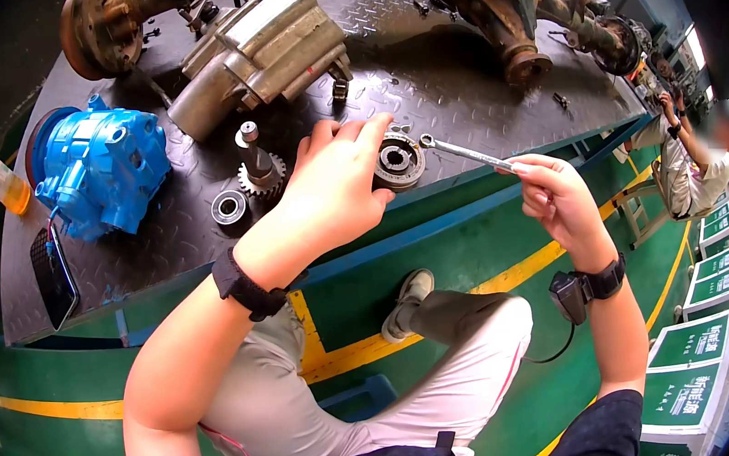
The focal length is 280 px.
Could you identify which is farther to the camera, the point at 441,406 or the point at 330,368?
the point at 330,368

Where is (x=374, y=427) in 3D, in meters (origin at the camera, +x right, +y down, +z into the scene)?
(0.023, 0.373, 0.427)

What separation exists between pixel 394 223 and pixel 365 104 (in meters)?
0.571

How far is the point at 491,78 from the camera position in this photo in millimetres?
448

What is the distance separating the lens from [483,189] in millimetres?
1174

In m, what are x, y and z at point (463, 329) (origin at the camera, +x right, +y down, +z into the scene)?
(0.214, 0.219, 0.553)

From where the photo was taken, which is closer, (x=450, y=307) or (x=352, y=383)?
(x=450, y=307)

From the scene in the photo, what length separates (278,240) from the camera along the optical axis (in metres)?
0.191

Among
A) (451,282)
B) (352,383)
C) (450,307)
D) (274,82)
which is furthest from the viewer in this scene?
(451,282)

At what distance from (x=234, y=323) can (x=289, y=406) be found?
0.140 metres

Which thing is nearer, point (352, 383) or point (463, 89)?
point (463, 89)

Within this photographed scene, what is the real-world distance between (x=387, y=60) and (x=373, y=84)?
7.9cm

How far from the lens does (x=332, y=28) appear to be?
203 mm

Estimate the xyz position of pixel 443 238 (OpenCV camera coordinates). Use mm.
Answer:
(316, 43, 1088)

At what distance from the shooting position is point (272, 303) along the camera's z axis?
0.657 feet

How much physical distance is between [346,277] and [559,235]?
0.766 m

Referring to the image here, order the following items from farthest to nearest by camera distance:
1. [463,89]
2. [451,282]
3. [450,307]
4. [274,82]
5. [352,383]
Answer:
[451,282] → [352,383] → [450,307] → [463,89] → [274,82]

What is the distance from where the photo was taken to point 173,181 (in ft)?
0.911

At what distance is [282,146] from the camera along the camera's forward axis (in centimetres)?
30.2

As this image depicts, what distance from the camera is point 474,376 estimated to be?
1.483 feet

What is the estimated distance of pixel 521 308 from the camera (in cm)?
48.4

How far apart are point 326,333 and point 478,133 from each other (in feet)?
2.538

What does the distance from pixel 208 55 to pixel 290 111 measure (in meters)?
0.131
